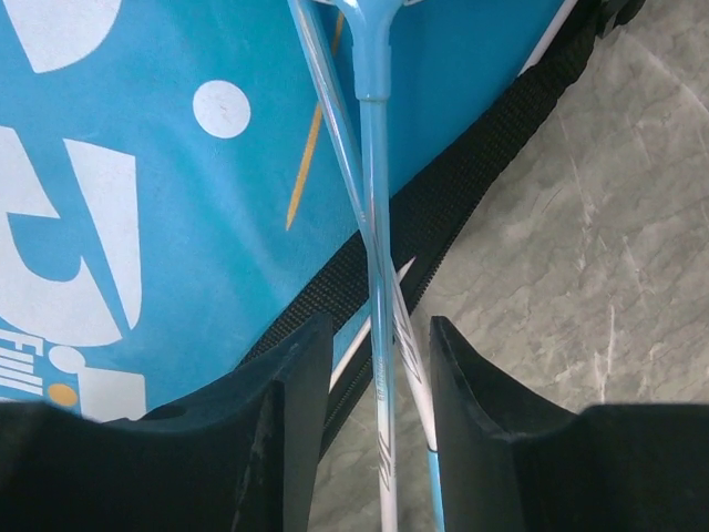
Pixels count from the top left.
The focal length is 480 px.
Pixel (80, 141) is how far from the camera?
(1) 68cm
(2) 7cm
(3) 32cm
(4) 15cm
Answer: 4
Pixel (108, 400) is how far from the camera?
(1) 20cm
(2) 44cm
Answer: 1
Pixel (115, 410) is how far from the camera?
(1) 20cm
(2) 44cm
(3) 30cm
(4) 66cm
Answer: 1
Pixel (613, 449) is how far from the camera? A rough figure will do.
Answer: 3cm
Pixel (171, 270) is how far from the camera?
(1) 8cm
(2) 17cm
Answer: 2
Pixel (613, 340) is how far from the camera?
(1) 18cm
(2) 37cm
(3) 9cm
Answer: 1
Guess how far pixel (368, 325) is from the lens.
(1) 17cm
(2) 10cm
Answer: 1
